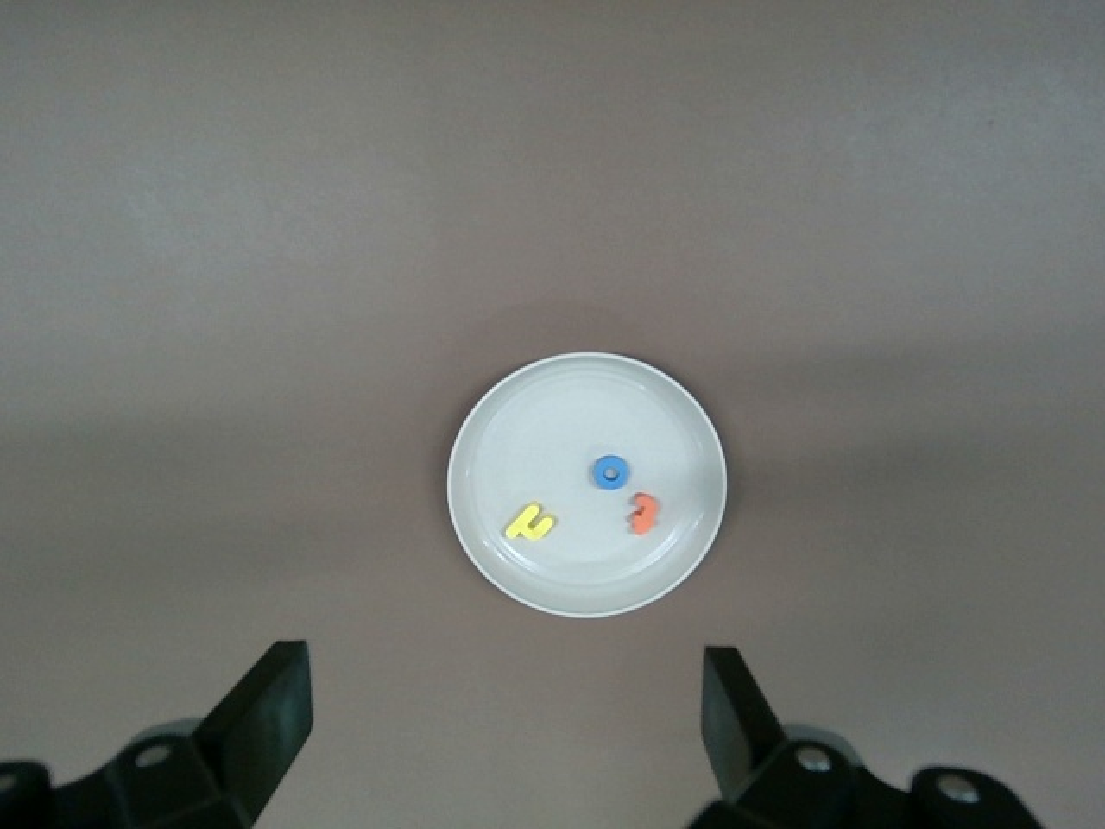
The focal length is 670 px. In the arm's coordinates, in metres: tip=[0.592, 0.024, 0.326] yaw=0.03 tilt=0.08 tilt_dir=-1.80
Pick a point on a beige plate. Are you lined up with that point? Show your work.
Beige plate: at (555, 430)
Going straight down, the gripper lands at: (546, 411)
Gap right in the image ≈ 0.006 m
Gap up in the image ≈ -0.015 m
Image right, in the arm's axes = (cos(yaw), sin(yaw)) = (cos(0.03), sin(0.03)) = (1.000, 0.030)
Image up, in the arm's axes = (-sin(yaw), cos(yaw)) = (-0.030, 1.000)
Move = gap right × image right + gap up × image up = 0.006 × (1.000, 0.030) + (-0.015) × (-0.030, 1.000) = (0.006, -0.015) m
Goal = tip + move = (0.592, 0.024) + (0.006, -0.015) = (0.598, 0.009) m
Distance to move = √(0.006² + (-0.015)²) = 0.016 m
Lined up (within 0.02 m)? 0.016 < 0.02, so yes
